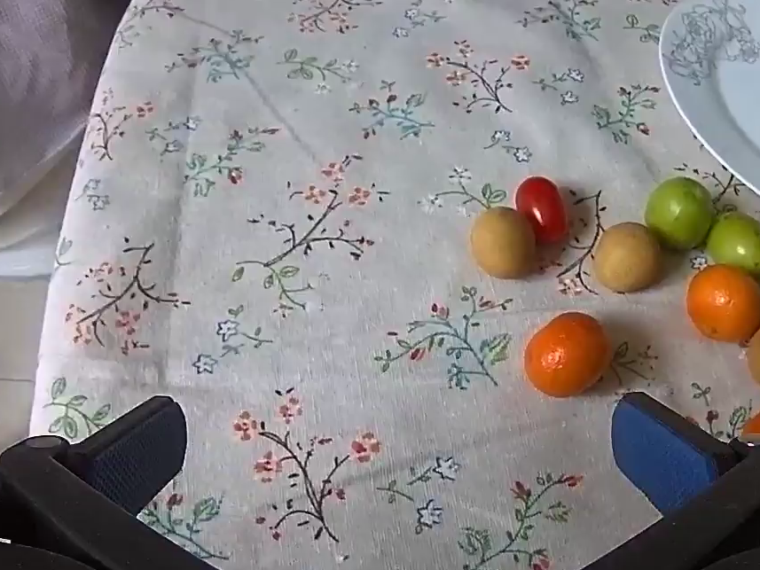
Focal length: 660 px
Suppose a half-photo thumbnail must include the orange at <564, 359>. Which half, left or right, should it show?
right
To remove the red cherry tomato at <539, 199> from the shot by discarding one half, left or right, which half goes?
right
